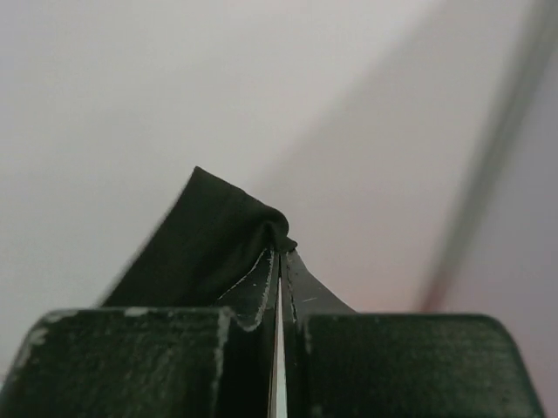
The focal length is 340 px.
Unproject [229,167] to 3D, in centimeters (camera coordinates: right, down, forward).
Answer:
(-8.4, -6.9, 53.7)

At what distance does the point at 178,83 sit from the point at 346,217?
0.345 m

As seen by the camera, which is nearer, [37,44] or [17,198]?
[37,44]

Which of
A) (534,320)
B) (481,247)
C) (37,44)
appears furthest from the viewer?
(481,247)

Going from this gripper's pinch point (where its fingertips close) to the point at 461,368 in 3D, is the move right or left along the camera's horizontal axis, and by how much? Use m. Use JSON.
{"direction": "right", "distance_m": 0.017}

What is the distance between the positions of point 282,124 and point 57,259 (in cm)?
46.0

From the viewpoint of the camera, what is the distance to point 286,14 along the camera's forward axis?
438 millimetres

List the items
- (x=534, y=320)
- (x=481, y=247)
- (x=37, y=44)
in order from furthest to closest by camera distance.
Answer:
1. (x=481, y=247)
2. (x=534, y=320)
3. (x=37, y=44)

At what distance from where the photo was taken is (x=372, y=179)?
0.570m

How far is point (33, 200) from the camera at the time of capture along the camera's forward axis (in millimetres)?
536

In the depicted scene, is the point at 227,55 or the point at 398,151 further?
the point at 398,151

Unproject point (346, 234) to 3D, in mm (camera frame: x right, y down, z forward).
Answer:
(116, 42, 622)

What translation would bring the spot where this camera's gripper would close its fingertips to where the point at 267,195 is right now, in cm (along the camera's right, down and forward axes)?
(-2.5, -4.3, 41.8)

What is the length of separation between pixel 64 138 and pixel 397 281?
63.9 centimetres

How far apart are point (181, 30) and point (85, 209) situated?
1.055ft

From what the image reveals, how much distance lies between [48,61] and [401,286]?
2.314 ft

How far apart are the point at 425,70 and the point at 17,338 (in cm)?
89.9

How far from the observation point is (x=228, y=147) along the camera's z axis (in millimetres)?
520

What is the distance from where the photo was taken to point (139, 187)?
1.774 ft

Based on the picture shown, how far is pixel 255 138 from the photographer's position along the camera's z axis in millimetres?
517

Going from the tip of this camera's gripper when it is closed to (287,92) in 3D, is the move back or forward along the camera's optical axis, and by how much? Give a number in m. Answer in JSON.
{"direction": "forward", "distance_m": 0.337}

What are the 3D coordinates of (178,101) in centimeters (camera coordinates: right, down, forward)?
(-14.8, -15.5, 47.9)

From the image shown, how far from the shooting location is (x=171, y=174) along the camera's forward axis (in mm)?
534

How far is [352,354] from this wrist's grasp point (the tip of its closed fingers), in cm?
11.8

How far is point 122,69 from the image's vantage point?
452mm

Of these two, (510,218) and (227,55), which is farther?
(510,218)

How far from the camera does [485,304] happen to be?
61.3 centimetres
